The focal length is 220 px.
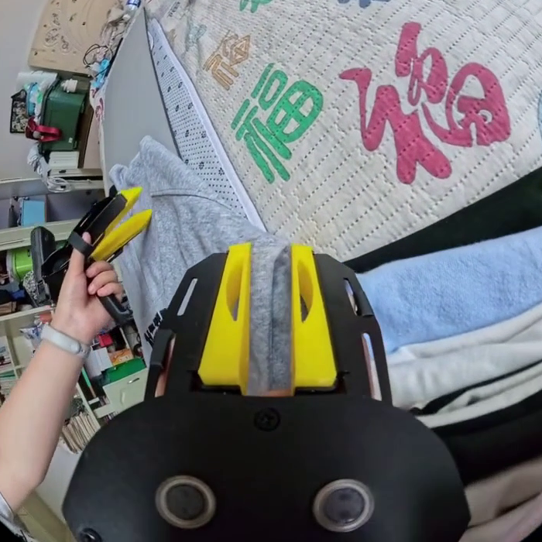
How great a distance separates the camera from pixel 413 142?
0.352 feet

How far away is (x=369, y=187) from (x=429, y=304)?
0.284 feet

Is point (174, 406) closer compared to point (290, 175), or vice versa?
point (174, 406)

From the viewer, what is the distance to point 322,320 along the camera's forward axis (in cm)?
7.9

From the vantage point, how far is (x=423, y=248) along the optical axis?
4.78 inches

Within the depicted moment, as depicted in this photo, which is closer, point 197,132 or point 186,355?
point 186,355

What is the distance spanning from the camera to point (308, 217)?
0.17 meters

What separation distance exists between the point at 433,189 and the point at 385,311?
3.28 inches

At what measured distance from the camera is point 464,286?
0.08m

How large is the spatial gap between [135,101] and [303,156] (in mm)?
484

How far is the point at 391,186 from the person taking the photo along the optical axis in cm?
12.5

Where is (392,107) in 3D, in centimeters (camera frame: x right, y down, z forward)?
(8.3, -10.9, 10.7)

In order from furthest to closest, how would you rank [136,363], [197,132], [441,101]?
[136,363] → [197,132] → [441,101]

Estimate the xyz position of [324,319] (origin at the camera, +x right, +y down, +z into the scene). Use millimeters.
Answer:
(20, 18, 79)

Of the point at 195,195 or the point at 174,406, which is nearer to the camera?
the point at 174,406

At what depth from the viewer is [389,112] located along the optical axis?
0.11 meters

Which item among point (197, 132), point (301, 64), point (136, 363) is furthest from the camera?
point (136, 363)

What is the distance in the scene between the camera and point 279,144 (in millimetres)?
170

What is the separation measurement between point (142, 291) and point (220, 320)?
46.5cm

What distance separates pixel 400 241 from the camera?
0.429 feet

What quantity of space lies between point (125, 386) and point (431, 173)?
226.2 centimetres

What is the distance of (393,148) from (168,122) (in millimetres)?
323

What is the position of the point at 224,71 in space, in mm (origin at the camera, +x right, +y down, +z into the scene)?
(-56, -232, 185)
